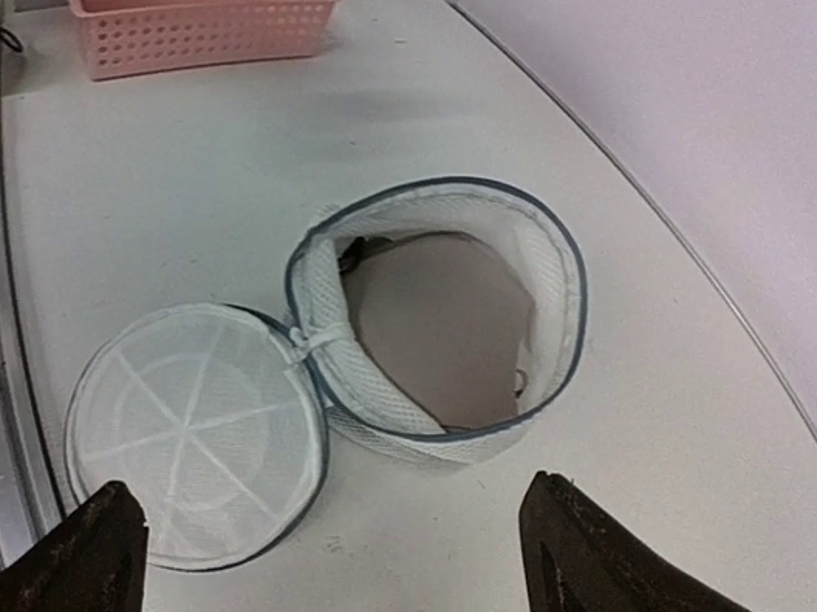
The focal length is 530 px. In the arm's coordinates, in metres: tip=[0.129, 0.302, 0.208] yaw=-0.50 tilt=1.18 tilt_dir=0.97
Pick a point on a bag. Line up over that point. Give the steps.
Bag: at (375, 384)
Spot straight below the gripper: (250, 585)
Offset right in the image ≈ 0.054 m
Offset up in the image ≈ 0.099 m
Image right, in the arm's axes = (cos(yaw), sin(yaw)) = (cos(-0.50), sin(-0.50)) = (0.878, -0.479)
Image up, in the arm's axes = (-sin(yaw), cos(yaw)) = (0.479, 0.878)
Move = offset right * image right + offset up * image up = 0.054 * (0.878, -0.479) + 0.099 * (0.479, 0.878) = (0.095, 0.061) m
Goal = tip + move = (0.129, 0.302) + (0.095, 0.061) = (0.224, 0.363) m
Distance to move = sqrt(0.095^2 + 0.061^2) = 0.113 m
Lined up to begin with (within 0.02 m)? 0.113 >= 0.02, so no
